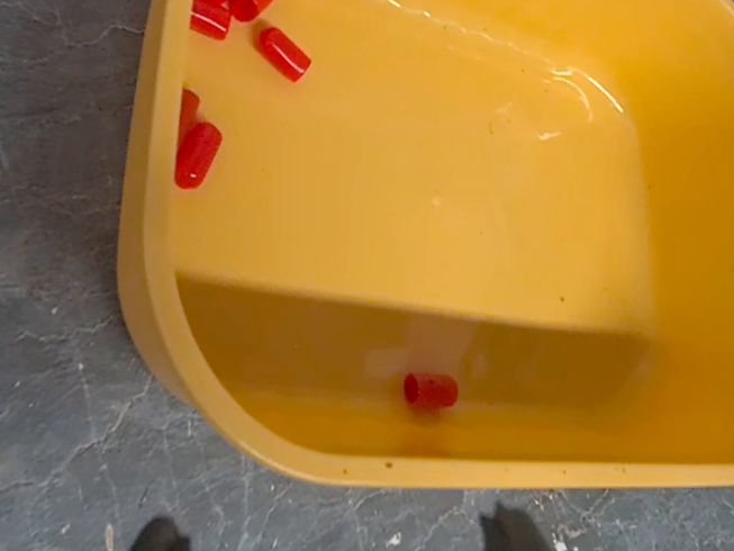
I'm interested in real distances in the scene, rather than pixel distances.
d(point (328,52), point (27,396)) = 14 cm
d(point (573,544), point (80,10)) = 24 cm
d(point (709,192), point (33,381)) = 25 cm
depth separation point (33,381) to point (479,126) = 9 cm
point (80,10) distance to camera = 21 cm
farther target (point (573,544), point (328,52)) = point (573,544)
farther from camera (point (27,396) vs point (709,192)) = point (709,192)
